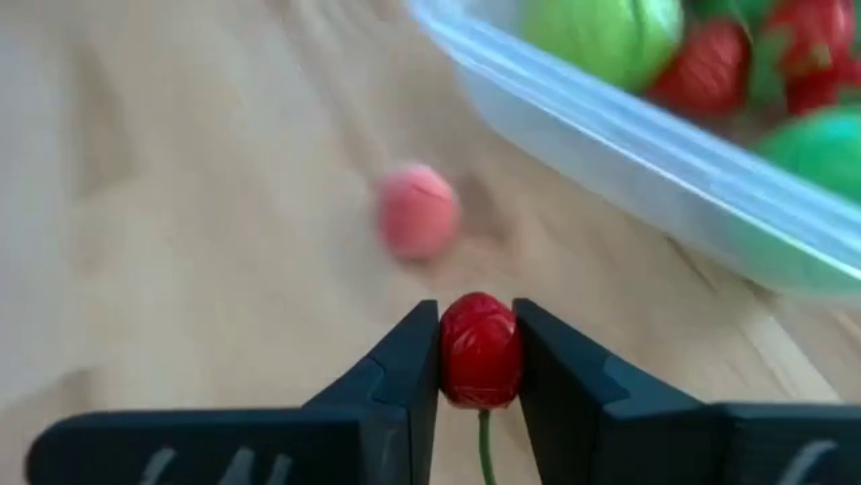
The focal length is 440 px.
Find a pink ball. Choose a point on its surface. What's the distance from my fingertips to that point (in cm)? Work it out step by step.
Where the fingertips would meet: at (477, 318), depth ~ 10.9 cm
Pink ball: at (419, 210), depth ~ 14.0 cm
Forward = object depth - fingertip depth = 14.0 - 10.9 = 3.1 cm
Right of the fingertips ~ -1.6 cm
Down from the fingertips ~ -2.9 cm
Distance = sqrt(forward**2 + right**2 + down**2) = sqrt(3.1**2 + (-1.6)**2 + (-2.9)**2) = 4.5 cm
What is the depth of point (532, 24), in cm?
14.7
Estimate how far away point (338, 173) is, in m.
0.174
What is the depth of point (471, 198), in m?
0.164
